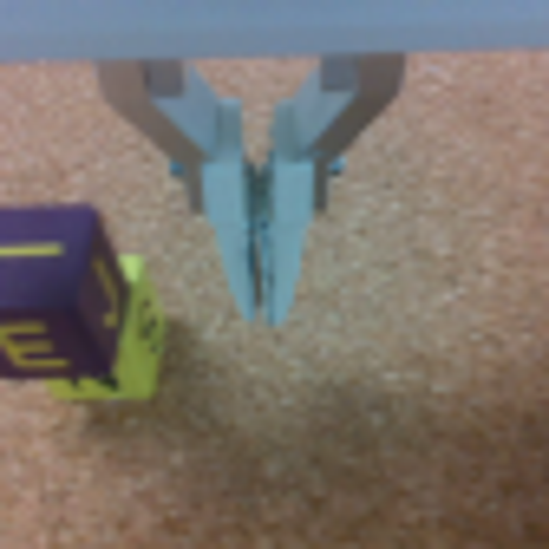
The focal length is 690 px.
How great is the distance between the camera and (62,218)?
189 millimetres

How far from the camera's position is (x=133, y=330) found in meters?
0.216

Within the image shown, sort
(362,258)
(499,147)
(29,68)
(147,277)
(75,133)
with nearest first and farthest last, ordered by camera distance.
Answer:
1. (147,277)
2. (362,258)
3. (499,147)
4. (75,133)
5. (29,68)

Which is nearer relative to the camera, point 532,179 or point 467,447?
point 467,447

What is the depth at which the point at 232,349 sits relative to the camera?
24.3 centimetres

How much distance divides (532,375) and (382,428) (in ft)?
0.175

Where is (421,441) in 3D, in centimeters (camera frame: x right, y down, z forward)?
(4.4, 5.2, 21.7)

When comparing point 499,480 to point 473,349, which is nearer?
point 499,480

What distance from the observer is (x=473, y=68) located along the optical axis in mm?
328

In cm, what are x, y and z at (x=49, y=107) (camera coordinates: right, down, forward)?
(-11.1, -8.1, 33.3)

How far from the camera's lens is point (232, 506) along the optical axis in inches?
8.21

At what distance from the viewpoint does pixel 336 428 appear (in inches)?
8.73

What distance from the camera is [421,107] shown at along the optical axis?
0.314 m

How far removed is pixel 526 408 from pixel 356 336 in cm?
6.0

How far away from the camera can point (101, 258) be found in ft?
0.629

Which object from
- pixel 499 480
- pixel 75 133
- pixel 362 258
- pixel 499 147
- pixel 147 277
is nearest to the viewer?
pixel 499 480

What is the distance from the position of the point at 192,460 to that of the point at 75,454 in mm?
38

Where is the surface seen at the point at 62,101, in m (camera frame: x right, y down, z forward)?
(-0.106, -0.085, 0.336)

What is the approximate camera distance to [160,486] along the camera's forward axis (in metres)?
0.214

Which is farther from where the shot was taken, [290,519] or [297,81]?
[297,81]

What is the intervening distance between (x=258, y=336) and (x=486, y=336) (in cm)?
8.0

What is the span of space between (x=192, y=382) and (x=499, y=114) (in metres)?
0.182
